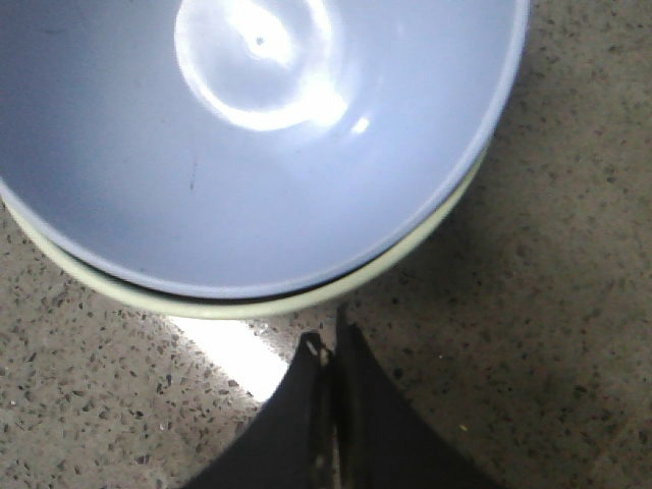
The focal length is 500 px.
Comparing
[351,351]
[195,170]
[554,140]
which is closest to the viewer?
[351,351]

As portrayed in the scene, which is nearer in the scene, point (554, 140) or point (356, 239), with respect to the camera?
point (356, 239)

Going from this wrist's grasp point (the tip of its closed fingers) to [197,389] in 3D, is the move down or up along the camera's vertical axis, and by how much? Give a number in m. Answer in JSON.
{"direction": "down", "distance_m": 0.020}

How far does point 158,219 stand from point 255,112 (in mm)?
50

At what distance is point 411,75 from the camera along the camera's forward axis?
0.449ft

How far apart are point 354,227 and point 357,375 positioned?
0.044 meters

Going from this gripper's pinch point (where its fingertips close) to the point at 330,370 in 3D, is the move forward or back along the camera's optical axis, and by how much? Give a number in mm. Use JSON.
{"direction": "back", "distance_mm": 22}

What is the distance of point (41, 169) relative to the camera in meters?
0.127

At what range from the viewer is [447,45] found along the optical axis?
0.409ft

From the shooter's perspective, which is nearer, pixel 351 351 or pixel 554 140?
pixel 351 351

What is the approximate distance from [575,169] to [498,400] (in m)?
0.081

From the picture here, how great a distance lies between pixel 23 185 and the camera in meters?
0.122

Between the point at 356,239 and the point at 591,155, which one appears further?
the point at 591,155

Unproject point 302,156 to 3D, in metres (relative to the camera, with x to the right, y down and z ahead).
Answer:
(-0.007, -0.024, 0.159)

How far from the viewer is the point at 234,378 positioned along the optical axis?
165 mm

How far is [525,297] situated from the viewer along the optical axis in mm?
164

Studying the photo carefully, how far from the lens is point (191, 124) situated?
0.160 metres

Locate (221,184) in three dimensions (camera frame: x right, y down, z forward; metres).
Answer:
(-0.031, -0.014, 0.152)

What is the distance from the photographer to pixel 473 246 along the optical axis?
0.551ft

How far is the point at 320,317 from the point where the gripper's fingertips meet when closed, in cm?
5.1

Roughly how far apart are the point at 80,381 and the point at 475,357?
13.0cm

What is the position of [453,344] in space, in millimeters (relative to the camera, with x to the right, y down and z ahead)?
(42, 36, 163)

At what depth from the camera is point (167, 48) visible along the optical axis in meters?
0.160

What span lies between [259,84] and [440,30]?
62mm

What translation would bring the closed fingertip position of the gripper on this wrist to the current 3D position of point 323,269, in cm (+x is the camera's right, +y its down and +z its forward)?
(-0.3, -2.3, 0.0)

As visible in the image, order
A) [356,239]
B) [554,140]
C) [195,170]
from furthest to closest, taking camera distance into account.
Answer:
[554,140]
[195,170]
[356,239]

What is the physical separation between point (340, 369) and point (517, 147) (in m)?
0.116
